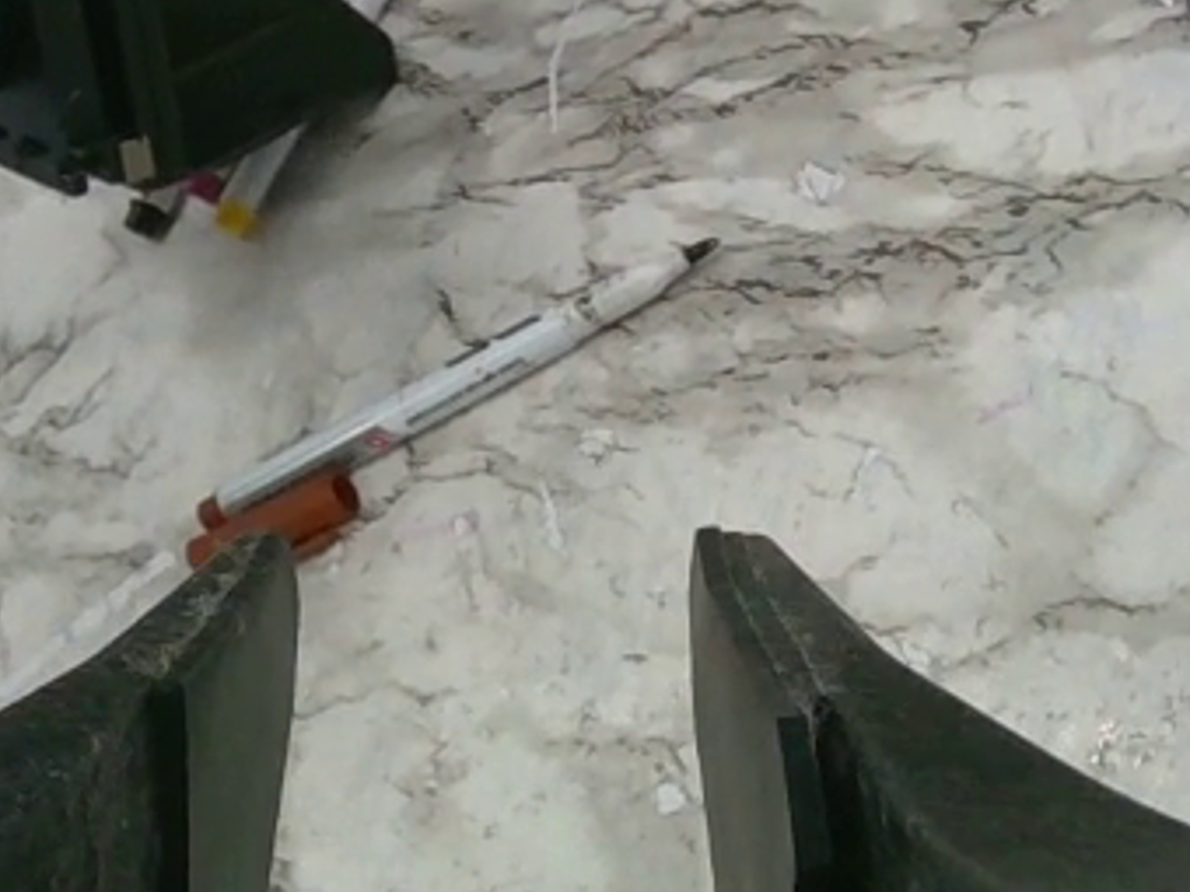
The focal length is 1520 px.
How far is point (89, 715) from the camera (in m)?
0.095
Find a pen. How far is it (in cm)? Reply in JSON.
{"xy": [624, 295], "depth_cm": 31.0}
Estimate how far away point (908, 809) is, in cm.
7.9
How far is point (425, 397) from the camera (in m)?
0.327
